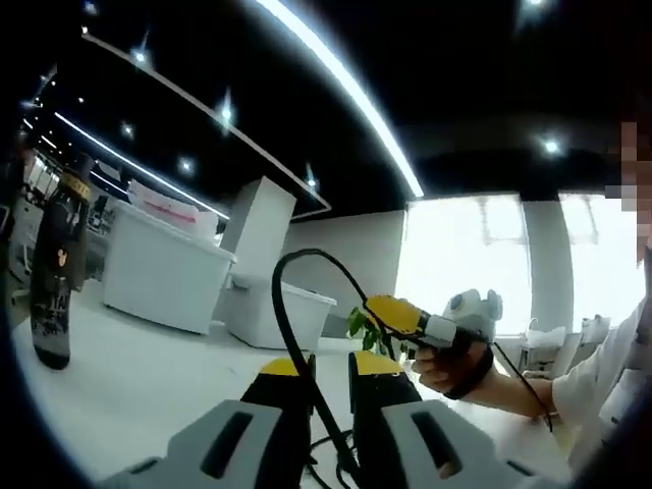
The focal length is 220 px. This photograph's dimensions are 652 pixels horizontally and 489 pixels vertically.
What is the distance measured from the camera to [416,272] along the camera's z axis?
263.7 cm

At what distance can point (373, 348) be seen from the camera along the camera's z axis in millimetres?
983

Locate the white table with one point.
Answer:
(143,387)

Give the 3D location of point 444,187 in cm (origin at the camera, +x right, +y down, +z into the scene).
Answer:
(162.9, -87.6, 274.8)

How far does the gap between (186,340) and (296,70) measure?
94.22 inches

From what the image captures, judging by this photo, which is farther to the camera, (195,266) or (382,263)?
(382,263)

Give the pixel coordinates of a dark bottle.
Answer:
(56, 275)

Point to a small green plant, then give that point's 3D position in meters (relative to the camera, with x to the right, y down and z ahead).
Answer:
(362, 324), at (0.138, 0.364, 0.972)

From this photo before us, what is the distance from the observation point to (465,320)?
0.705 ft

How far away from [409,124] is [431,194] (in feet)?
4.07

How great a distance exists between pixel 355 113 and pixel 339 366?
7.855 ft

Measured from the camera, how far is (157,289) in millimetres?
422

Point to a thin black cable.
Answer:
(278, 295)

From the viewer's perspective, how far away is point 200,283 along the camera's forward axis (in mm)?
522

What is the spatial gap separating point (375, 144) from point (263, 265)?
88.01 inches

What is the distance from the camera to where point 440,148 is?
2.15m

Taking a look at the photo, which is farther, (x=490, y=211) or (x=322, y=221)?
(x=322, y=221)

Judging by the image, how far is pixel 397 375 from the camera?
0.256 ft

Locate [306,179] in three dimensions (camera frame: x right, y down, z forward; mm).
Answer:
(-420, -1061, 3211)

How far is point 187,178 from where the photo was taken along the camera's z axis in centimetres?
371.2

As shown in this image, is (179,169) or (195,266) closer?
(195,266)
